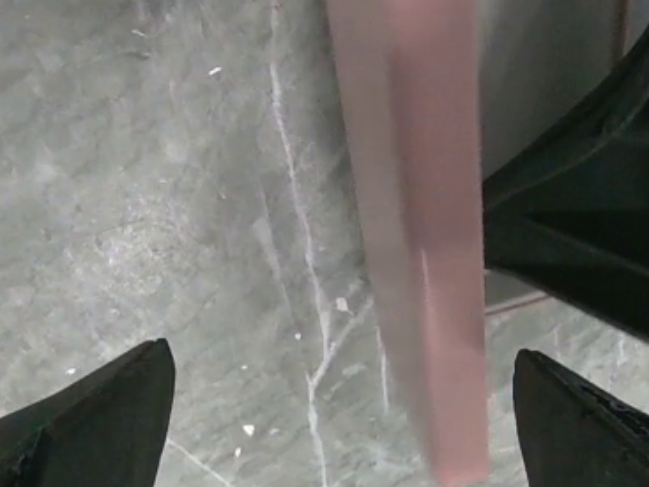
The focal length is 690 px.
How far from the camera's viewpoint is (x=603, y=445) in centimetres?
9.3

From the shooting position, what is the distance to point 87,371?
9.43 inches

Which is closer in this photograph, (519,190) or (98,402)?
(98,402)

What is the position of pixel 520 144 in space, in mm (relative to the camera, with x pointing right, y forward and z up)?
(64, 224, 32)

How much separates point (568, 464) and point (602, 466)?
0.015 metres

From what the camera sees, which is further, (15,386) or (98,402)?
(15,386)

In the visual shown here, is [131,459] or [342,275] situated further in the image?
[342,275]

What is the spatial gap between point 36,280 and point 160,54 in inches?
3.24

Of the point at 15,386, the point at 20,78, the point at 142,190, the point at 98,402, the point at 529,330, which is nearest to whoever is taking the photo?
the point at 98,402

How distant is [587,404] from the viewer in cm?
10.5

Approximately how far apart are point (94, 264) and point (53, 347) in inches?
1.44

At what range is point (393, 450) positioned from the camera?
0.971 ft

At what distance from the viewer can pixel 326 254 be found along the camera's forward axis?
0.764 feet

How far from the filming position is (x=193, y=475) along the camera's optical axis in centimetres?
27.9

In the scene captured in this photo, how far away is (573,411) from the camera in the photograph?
0.106 m

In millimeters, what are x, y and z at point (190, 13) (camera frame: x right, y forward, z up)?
(-35, 184, 60)

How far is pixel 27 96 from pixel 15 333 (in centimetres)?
8.1

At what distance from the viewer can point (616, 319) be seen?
0.188 metres

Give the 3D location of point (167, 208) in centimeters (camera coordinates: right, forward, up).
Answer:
(-4.7, 21.2, 1.0)

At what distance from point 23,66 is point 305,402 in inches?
6.09

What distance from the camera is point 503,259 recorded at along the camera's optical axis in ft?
0.690

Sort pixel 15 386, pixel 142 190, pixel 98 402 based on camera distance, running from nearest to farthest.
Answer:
pixel 98 402 < pixel 142 190 < pixel 15 386

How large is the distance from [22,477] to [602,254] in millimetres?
150
